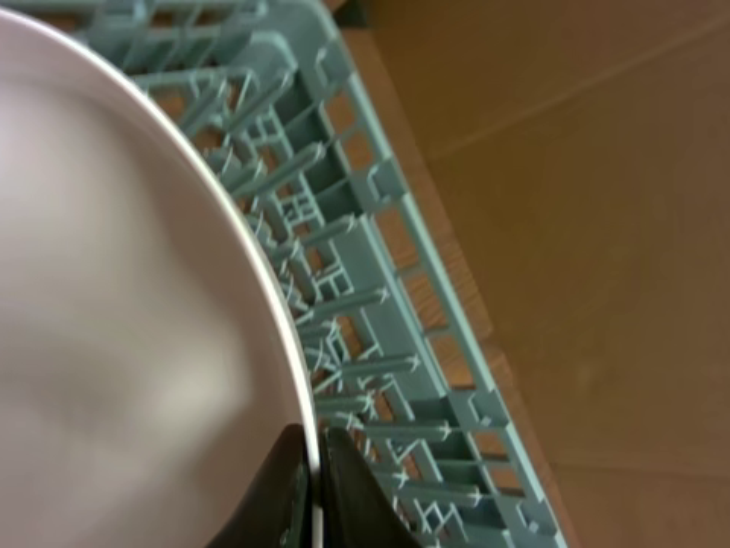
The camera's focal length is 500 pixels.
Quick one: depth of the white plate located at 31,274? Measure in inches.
4.6
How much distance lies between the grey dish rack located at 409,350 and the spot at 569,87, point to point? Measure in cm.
26.3
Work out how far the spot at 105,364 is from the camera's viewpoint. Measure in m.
0.117
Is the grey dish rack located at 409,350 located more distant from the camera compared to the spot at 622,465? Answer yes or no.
no
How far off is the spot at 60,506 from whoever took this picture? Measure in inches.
4.8
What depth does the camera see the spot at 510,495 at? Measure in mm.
384
